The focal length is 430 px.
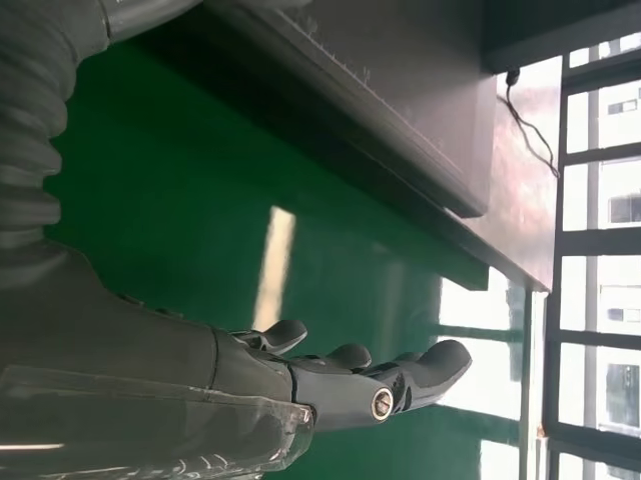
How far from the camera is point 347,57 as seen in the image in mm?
248

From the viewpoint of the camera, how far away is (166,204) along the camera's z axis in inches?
10.05

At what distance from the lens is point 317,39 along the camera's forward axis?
0.232 m

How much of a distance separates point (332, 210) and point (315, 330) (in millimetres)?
97

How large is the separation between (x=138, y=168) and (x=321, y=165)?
0.467ft

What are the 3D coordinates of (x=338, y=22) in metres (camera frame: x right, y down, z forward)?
(0.010, -0.123, 0.243)

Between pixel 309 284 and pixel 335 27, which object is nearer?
pixel 335 27

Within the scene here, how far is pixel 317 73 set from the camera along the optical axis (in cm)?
23.3

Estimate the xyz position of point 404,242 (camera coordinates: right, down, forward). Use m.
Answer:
(0.085, 0.003, 0.427)

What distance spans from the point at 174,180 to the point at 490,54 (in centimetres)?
29.4

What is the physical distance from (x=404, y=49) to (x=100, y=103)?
18.9cm

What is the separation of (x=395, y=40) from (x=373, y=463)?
14.02 inches

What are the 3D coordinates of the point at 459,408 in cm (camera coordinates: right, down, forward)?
(16.9, 20.5, 50.8)

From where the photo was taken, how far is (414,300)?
1.445ft

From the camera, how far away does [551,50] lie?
35.9 centimetres

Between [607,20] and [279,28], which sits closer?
[279,28]

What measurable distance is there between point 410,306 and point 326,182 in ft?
0.549

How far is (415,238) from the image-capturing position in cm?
44.1

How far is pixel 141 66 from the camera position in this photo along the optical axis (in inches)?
9.60

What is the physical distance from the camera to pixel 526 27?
35.3 centimetres
